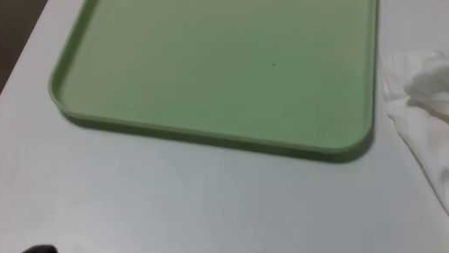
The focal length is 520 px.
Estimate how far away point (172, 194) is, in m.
0.380
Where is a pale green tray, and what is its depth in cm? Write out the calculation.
Location: (235, 42)
Edges: (69, 37), (374, 49)
Size in the image = sqrt((374 - 69)^2 + (49 - 37)^2) = 305 px
Actual size ≈ 26.4 cm
Depth = focal length * actual size / size in the image = 520 * 26.4 / 305 = 45.0 cm
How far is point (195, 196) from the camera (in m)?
0.379
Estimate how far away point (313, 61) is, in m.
0.443
